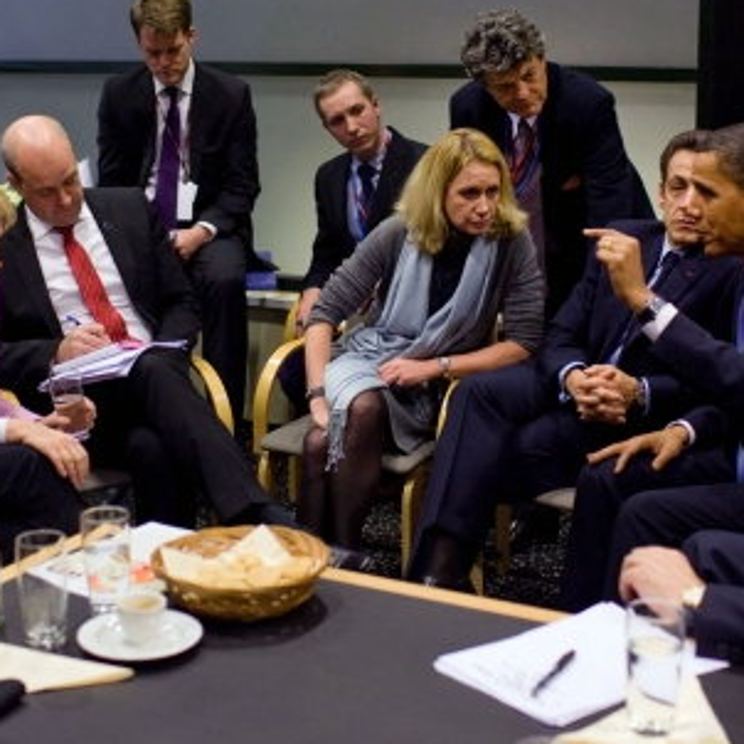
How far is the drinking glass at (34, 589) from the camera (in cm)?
220.9
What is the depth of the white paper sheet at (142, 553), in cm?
248.5
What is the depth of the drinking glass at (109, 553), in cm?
231.1
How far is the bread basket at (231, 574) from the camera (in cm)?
226.6
